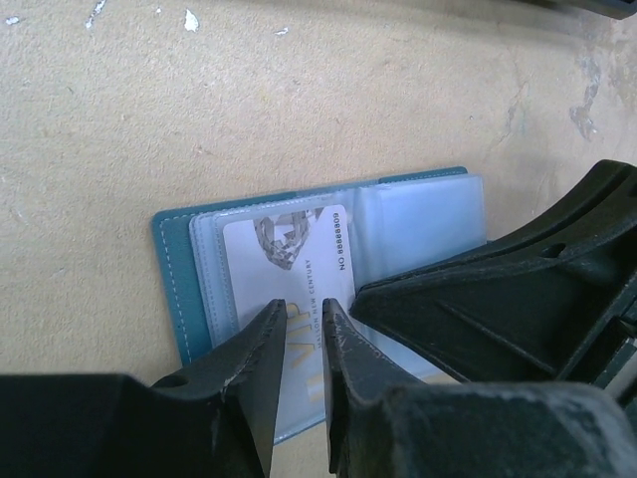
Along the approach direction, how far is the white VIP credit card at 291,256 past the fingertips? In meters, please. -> To be level with the white VIP credit card at 291,256, the gripper must still advance 0.020m.
